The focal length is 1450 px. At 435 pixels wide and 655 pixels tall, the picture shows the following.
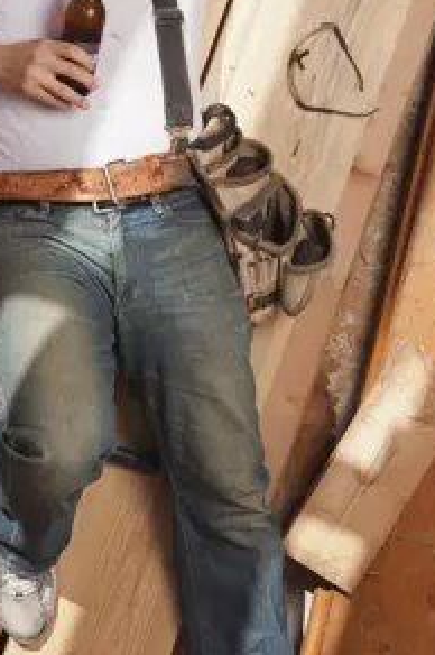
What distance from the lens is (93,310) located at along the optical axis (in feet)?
9.69

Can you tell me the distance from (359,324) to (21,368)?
1.08 m

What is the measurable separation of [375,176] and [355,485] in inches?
28.6

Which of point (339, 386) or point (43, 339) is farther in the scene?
point (339, 386)

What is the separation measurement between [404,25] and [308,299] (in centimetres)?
68

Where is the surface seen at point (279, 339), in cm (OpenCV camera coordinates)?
(14, 3, 335)

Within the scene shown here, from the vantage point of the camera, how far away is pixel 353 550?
341cm

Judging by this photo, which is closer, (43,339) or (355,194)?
(43,339)

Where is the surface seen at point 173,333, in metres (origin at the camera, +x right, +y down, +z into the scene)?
(-0.09, 0.01, 3.00)

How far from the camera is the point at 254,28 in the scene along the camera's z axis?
3348mm

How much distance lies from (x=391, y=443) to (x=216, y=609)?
1.93ft

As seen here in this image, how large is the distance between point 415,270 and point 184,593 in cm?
95

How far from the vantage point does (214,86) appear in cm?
335

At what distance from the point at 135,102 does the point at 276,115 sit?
19.3 inches

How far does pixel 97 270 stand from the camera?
298 centimetres

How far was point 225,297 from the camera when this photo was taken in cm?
307

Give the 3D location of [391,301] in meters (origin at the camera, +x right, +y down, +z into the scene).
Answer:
(0.42, -0.06, 3.55)

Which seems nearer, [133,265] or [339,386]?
[133,265]

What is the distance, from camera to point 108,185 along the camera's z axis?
9.67 ft

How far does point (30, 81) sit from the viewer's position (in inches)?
111

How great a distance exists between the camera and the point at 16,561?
10.1ft
